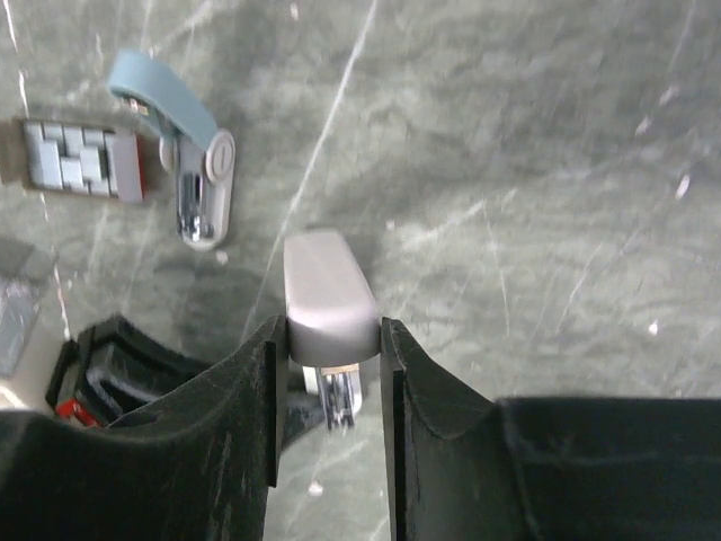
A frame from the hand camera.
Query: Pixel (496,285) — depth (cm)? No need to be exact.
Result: 24 centimetres
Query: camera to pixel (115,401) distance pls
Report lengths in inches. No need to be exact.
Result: 8 inches
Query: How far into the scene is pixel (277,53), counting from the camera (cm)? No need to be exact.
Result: 23 centimetres
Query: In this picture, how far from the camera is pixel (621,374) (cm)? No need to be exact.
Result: 24 centimetres
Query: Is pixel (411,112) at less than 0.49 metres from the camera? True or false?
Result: True
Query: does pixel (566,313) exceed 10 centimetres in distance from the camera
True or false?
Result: True
